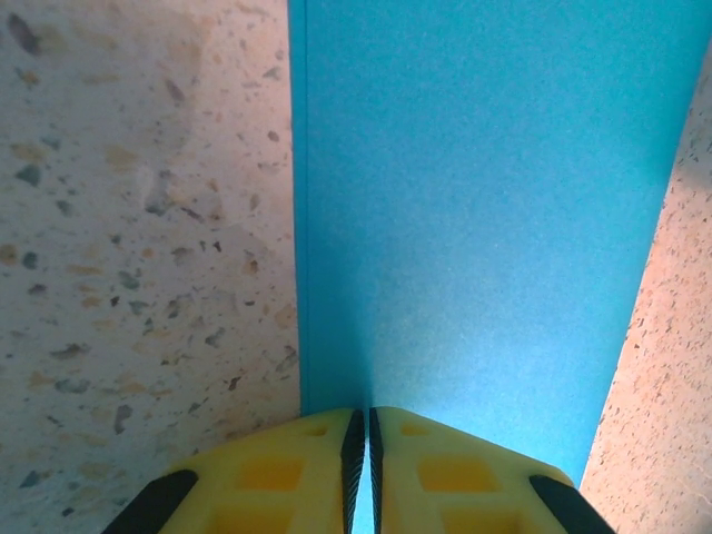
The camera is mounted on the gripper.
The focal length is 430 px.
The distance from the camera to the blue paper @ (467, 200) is 3.4 inches.
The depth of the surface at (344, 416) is 3.2 inches.
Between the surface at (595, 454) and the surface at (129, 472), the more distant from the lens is the surface at (595, 454).
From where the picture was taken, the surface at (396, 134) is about 2.9 inches away.
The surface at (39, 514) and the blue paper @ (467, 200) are 3.5 inches apart.
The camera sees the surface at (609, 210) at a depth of 4.5 inches.
